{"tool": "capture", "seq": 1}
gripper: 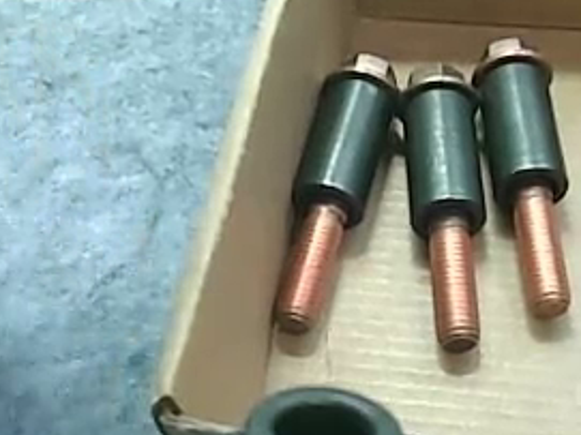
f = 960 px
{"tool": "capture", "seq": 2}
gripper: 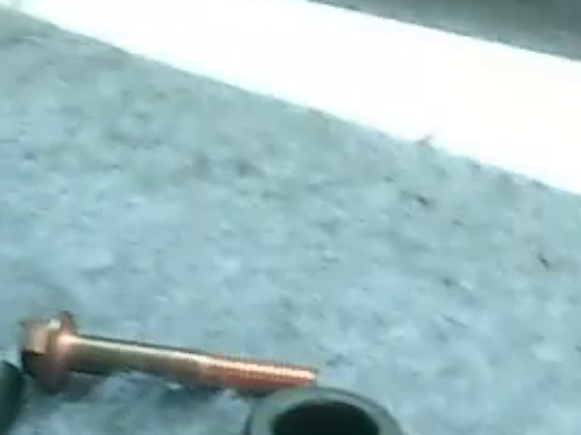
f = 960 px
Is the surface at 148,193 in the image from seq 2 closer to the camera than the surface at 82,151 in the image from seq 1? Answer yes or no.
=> No.
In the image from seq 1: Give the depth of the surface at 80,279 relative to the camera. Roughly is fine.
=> About 24 centimeters.
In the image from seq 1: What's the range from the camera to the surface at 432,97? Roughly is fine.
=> About 24 centimeters.
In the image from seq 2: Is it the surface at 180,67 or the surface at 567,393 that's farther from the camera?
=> The surface at 180,67.
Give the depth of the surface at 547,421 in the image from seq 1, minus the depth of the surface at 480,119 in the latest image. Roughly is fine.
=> -14 centimeters.
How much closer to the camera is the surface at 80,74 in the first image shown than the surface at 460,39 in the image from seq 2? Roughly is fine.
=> 9 centimeters.
